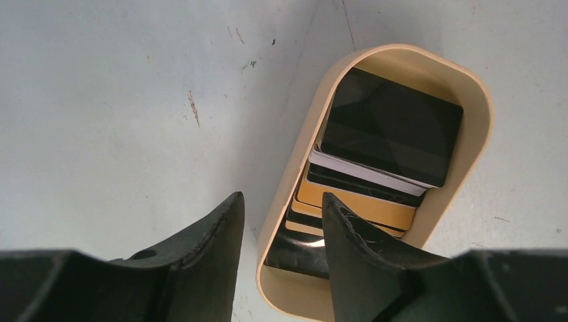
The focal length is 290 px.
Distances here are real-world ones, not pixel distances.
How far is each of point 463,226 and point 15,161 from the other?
342 millimetres

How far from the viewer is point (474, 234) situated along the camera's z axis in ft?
0.803

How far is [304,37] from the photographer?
18.1 cm

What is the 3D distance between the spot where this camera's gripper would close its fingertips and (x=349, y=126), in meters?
0.059

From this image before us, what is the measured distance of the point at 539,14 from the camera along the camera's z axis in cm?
18.6

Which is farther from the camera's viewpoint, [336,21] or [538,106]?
[538,106]

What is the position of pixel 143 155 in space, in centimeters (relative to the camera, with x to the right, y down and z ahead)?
(-9.9, -0.5, 20.0)

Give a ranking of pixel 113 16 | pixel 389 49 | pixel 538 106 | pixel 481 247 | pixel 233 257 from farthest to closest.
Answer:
pixel 481 247 > pixel 538 106 > pixel 113 16 > pixel 389 49 > pixel 233 257

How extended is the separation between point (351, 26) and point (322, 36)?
2.0cm

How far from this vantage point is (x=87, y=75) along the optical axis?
0.179 m

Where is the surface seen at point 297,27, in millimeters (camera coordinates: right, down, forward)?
(8, -84, 178)

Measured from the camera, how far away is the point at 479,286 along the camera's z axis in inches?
1.33

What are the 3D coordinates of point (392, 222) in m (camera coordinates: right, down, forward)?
(0.075, 0.042, 0.202)

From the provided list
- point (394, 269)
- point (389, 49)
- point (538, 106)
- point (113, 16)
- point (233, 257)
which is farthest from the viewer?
point (538, 106)

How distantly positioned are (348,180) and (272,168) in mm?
55

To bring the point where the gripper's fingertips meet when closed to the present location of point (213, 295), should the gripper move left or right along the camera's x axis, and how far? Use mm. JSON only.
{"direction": "left", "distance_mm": 20}

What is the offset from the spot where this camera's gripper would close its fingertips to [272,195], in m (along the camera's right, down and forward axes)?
(-0.008, 0.008, 0.068)

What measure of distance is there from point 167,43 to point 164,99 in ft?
0.113

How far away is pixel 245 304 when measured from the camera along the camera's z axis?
254 mm

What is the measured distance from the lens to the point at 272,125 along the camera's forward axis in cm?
19.9

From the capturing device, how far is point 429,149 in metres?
0.179

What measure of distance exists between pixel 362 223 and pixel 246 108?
123 millimetres

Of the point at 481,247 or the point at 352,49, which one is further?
the point at 481,247

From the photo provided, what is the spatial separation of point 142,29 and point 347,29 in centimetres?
12.6

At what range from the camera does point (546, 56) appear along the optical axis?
196 mm

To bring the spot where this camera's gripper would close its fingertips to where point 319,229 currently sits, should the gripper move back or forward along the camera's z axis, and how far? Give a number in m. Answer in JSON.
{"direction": "forward", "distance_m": 0.054}

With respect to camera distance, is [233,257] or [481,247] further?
[481,247]
